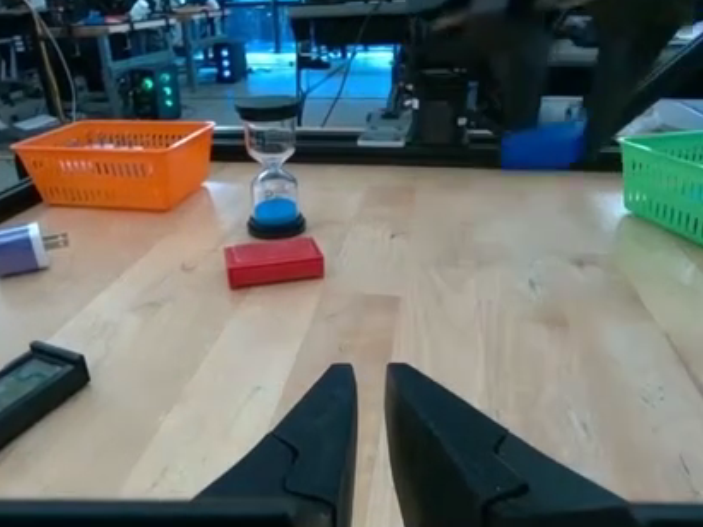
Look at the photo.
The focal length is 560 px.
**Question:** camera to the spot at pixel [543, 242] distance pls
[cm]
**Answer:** 41.1cm

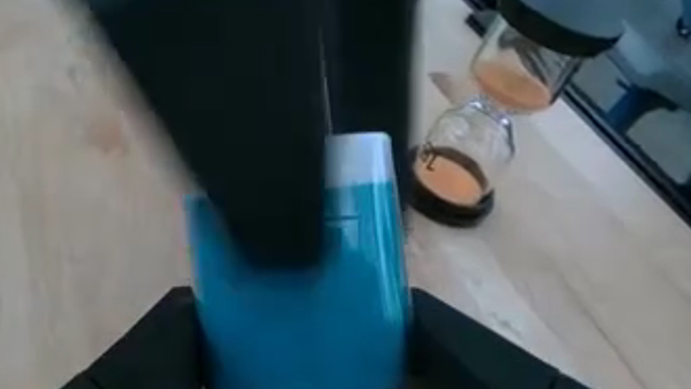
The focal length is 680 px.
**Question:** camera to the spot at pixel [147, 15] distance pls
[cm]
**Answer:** 7.5cm

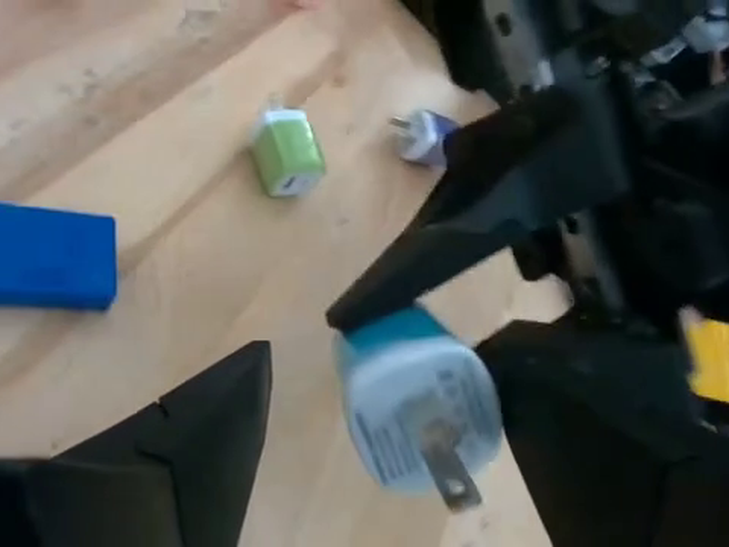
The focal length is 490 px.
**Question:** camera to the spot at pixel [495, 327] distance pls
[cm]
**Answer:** 32.3cm

